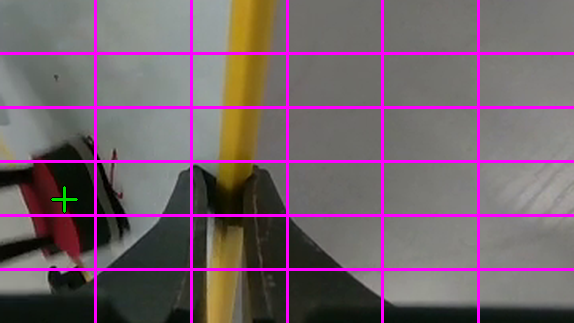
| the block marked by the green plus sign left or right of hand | Left. |
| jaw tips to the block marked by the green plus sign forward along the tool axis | 2.3 centimeters. |
